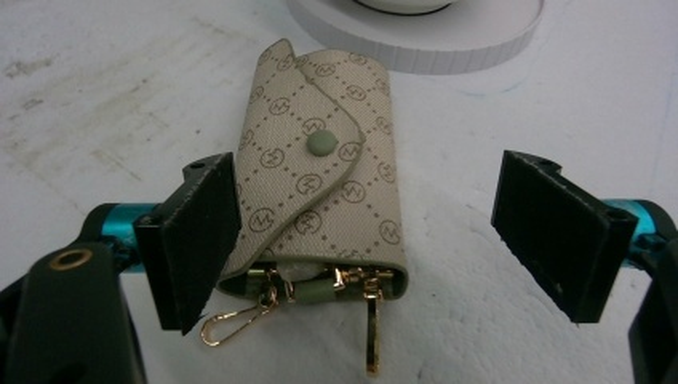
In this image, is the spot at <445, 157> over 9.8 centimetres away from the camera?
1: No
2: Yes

2

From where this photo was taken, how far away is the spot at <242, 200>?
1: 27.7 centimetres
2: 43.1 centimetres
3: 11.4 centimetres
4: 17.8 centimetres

3

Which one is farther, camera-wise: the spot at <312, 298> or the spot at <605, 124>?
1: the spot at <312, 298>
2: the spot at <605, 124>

2

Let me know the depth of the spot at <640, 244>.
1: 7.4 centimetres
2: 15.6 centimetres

1

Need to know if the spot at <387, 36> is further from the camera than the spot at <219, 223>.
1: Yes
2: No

1

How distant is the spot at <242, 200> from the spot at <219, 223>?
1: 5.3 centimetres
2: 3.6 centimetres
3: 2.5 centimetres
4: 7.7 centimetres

3

